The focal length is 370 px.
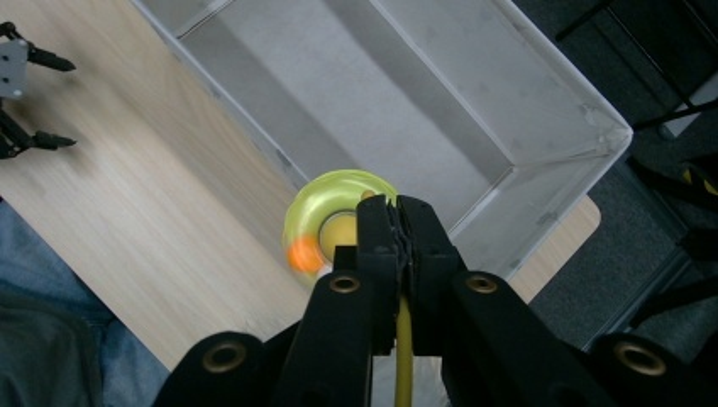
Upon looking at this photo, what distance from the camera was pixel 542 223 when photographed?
359 mm

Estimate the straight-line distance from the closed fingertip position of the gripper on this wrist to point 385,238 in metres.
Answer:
0.024

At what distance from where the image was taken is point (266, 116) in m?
0.502

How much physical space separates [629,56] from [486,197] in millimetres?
1245

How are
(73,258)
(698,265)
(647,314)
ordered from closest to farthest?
(73,258) → (647,314) → (698,265)

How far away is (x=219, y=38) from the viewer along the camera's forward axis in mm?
502

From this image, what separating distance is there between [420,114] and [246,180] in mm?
263

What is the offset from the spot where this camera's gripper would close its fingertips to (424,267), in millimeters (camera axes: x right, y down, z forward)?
(6, 7, -32)

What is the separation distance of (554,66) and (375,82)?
235 mm

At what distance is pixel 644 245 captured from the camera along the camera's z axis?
128.0 centimetres

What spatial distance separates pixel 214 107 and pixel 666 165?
5.109 ft

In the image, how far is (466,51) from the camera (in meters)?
0.472

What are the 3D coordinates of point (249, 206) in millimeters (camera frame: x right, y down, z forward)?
(-146, 4, 496)

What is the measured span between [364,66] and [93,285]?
46.1 centimetres

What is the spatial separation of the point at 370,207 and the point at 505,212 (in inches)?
14.93

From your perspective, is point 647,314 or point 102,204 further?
point 647,314

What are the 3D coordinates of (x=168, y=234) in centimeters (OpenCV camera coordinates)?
(-24.8, 4.2, 48.0)

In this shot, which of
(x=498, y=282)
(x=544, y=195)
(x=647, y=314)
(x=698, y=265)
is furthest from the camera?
(x=698, y=265)

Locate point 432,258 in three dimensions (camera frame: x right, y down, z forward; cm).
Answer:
(1.6, 1.2, 8.0)

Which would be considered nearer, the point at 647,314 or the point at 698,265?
the point at 647,314

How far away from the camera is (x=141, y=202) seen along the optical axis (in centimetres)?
47.8

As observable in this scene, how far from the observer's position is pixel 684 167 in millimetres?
1338

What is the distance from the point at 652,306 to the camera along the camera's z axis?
4.003 feet

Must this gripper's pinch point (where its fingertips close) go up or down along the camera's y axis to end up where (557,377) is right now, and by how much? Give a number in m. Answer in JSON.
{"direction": "down", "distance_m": 0.017}

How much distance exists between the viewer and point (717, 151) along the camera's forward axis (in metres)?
1.356

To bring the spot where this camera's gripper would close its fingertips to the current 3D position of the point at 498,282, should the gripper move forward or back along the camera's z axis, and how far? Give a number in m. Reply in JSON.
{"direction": "back", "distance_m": 0.039}

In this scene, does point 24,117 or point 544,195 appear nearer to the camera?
point 544,195
